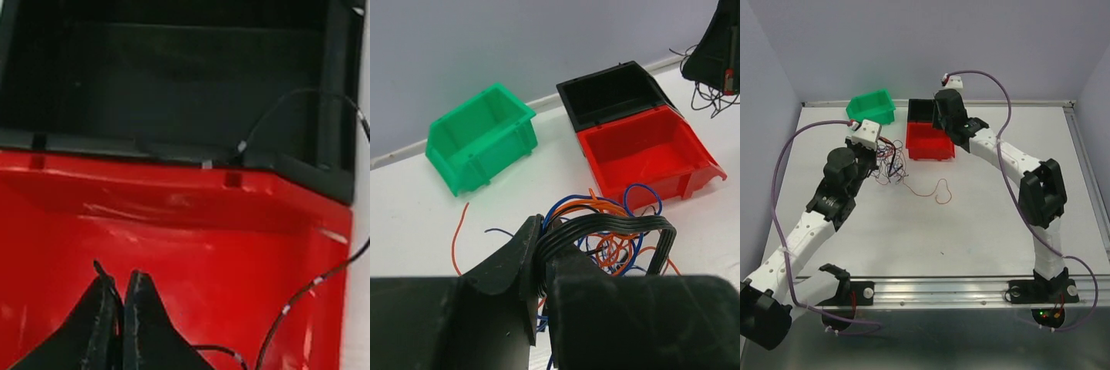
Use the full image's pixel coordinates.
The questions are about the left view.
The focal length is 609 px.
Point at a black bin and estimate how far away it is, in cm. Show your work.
Pixel: (5, 37)
Edge pixels: (0, 15), (358, 70)
Size in the image = sqrt((358 - 0)^2 + (70 - 15)^2) = 362 px
Physical size ≈ 17.9 cm
Depth = focal length * physical size / size in the image = 609 * 17.9 / 362 = 30.1 cm
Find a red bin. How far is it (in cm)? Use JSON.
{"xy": [174, 244], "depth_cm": 33.1}
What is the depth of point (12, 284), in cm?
31.1
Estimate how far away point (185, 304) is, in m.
0.32
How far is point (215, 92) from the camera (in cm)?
34.9
